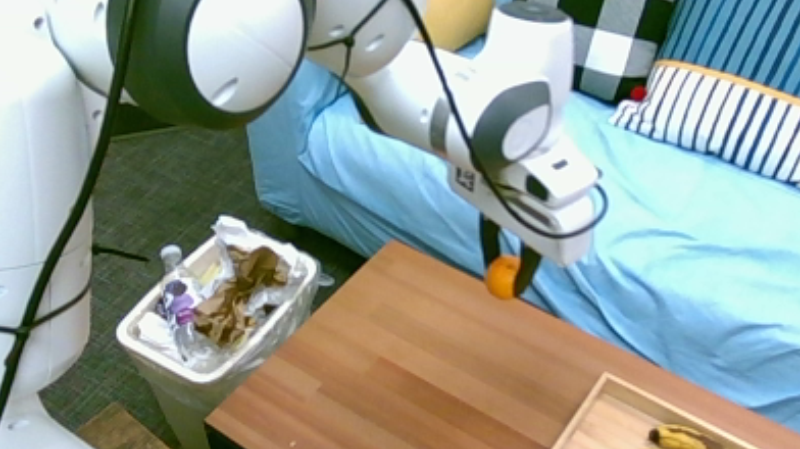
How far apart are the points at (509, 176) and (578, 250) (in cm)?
10.7
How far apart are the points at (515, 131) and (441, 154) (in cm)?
7.4
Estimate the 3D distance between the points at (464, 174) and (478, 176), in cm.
2.6
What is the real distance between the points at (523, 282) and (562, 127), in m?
0.205
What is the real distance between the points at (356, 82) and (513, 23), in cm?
24.1
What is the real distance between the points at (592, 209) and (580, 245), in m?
0.041
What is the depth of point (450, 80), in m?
0.743
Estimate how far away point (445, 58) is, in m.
0.765
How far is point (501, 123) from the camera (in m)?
0.722
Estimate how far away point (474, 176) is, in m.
0.941
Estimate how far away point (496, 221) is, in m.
0.957
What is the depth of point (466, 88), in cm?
73.2
